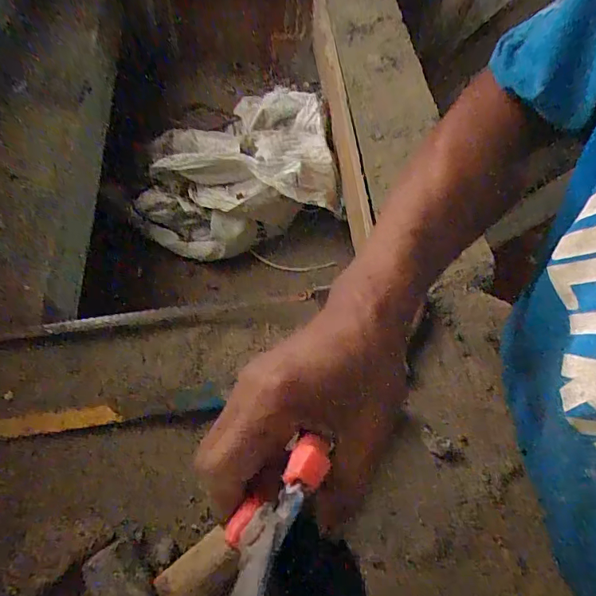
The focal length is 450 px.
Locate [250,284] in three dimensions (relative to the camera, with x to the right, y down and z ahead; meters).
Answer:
(-0.075, -0.021, 0.709)

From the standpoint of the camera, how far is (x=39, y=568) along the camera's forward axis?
0.317 meters

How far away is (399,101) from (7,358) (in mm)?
559

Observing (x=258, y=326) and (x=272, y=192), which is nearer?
(x=258, y=326)

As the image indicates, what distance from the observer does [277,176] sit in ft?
2.045

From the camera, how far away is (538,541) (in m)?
0.345

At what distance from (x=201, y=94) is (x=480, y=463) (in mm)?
714

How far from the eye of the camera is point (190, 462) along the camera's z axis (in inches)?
14.71

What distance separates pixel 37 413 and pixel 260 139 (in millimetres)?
488

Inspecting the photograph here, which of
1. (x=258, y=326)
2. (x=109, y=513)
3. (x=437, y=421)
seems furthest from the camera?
(x=258, y=326)

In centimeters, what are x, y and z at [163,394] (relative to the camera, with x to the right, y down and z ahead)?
(-12.0, 8.6, 39.7)

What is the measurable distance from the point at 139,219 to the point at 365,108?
1.182 ft

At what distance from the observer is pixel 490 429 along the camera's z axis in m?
0.392

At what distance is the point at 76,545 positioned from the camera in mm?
325

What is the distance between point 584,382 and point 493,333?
0.225 metres

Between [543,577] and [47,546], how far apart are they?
14.41 inches

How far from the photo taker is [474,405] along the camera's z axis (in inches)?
15.97

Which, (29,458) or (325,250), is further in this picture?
(325,250)

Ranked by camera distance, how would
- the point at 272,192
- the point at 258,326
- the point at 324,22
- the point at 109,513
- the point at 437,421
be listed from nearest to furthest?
the point at 109,513
the point at 437,421
the point at 258,326
the point at 272,192
the point at 324,22

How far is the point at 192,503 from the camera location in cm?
35.7

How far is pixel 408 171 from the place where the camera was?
545 millimetres

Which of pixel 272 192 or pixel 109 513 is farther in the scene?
pixel 272 192

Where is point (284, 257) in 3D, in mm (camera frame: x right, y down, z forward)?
(-20, -62, 692)
